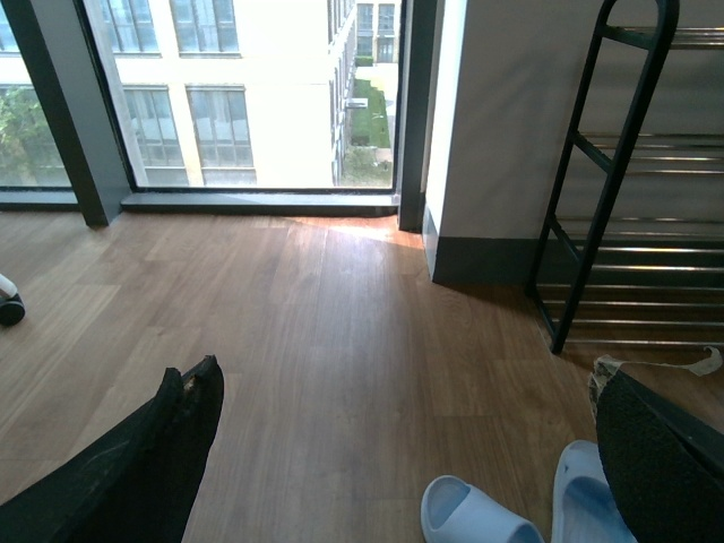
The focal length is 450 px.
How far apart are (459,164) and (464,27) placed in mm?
231

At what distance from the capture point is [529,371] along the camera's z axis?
0.77 meters

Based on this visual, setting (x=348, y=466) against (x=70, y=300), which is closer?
(x=348, y=466)

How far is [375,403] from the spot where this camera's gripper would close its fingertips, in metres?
0.64

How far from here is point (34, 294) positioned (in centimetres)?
96.8

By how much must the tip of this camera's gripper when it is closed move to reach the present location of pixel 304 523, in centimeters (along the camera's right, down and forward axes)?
(-8.0, 28.9, 46.5)

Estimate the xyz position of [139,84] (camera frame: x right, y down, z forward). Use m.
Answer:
(-0.645, -0.562, 1.304)

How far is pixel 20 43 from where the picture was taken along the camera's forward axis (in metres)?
1.02

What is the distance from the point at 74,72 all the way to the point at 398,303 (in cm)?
99.3

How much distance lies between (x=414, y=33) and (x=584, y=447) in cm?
83.4

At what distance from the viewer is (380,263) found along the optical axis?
107.0 cm

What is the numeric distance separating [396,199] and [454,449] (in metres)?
0.84

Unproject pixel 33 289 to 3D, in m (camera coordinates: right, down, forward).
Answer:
(-0.722, 0.026, 0.985)

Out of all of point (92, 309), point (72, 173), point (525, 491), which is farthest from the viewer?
point (72, 173)

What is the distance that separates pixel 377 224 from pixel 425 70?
41.6 centimetres

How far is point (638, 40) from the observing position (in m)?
0.53

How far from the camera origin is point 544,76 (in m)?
0.72

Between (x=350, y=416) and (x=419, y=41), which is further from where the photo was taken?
(x=419, y=41)

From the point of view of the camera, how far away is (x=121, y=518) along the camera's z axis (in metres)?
0.07

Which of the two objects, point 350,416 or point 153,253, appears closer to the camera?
point 350,416

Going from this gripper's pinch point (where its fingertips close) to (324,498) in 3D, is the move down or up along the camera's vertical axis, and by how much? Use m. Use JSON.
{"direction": "down", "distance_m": 0.270}

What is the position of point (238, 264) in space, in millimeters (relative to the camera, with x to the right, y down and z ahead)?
(-291, -31, 1068)

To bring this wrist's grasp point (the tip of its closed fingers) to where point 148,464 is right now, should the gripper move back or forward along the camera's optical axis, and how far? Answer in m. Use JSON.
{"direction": "back", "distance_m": 0.031}

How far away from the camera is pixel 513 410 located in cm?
70.4

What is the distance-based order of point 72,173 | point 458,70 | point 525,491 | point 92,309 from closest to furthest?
point 525,491 < point 458,70 < point 92,309 < point 72,173

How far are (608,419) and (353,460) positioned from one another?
596 millimetres

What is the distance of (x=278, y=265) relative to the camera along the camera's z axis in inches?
42.00
